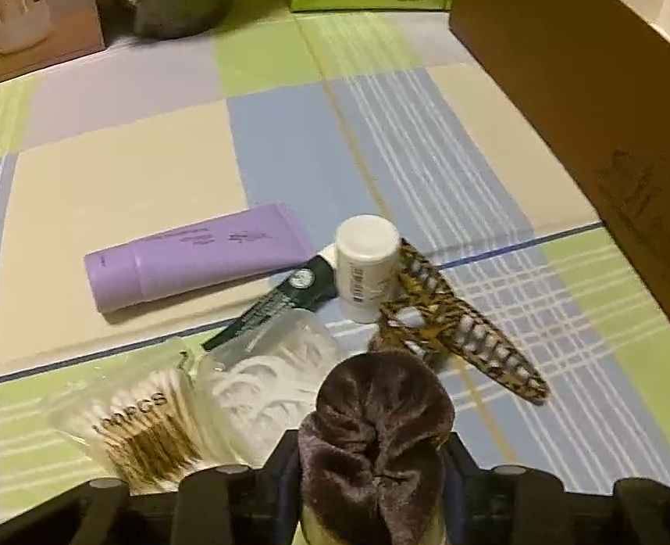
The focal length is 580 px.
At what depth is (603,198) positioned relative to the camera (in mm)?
310

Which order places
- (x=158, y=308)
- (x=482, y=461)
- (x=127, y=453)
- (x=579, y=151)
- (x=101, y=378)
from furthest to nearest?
(x=579, y=151), (x=158, y=308), (x=101, y=378), (x=482, y=461), (x=127, y=453)

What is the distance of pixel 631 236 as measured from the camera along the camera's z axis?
29.3cm

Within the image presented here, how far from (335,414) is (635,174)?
8.95 inches

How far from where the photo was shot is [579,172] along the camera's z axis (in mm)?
328

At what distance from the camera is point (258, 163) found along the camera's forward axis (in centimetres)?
33.6

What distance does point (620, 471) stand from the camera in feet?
0.722

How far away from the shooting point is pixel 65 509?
8.5 cm

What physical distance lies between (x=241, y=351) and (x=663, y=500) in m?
0.178

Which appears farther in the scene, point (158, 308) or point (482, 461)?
point (158, 308)

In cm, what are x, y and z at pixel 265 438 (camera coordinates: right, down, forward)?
(-2.6, 6.1, 21.1)

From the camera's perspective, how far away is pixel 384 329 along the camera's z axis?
254 mm

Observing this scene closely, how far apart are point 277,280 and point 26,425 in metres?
0.138

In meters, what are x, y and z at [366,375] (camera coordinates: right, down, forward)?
(0.008, 0.026, 0.145)

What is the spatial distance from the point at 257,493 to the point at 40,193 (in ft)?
0.927

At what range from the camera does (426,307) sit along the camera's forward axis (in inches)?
10.26

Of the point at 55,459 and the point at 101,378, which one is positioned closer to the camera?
the point at 55,459

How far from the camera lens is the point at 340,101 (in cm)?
37.6

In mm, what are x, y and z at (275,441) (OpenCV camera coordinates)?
(-23, 62, 210)

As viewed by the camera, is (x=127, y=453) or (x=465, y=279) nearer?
(x=127, y=453)

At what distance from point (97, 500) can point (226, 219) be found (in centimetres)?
20.7

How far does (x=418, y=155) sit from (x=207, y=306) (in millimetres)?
157

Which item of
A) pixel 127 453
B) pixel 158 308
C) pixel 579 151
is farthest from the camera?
pixel 579 151
